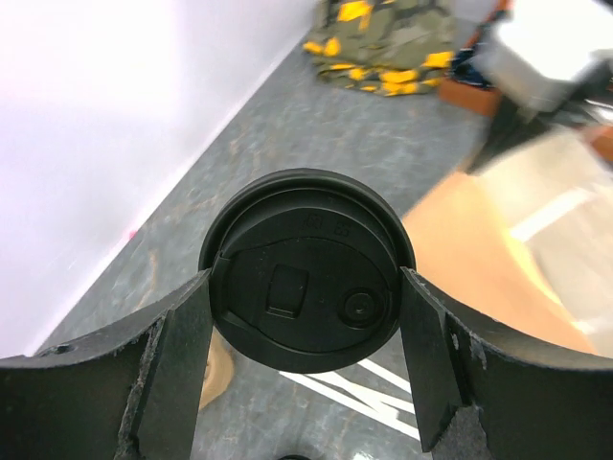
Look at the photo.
Prompt: Estimate the true distance between the black lid at (305,268) and the surface at (355,153).
Response: 59.3 cm

Prompt: Tell me the distance from the viewpoint to the surface at (248,91).
Response: 82.7 cm

Prompt: What's the depth to the black lid at (305,268)?
Response: 13.8 cm

Prompt: does the camera sit more than 6.6 cm from the surface at (173,376)
Response: yes

